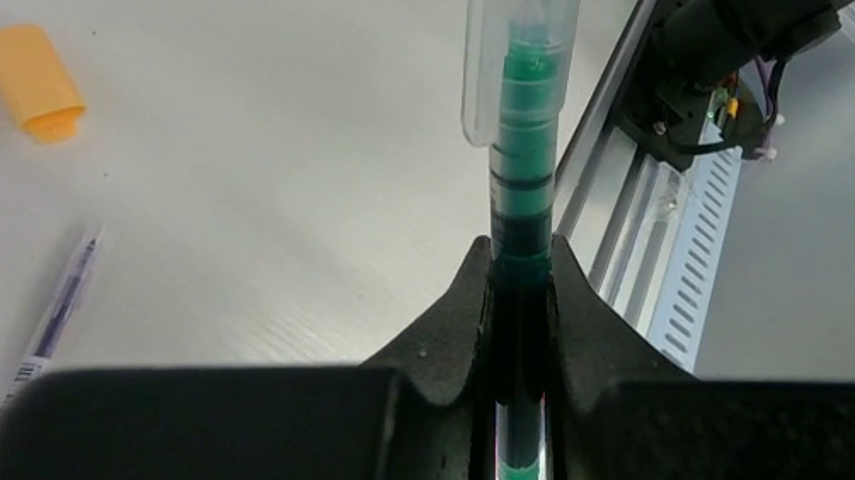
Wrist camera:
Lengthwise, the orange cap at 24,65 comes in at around 47 millimetres.
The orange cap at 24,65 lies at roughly 251 millimetres from the camera.
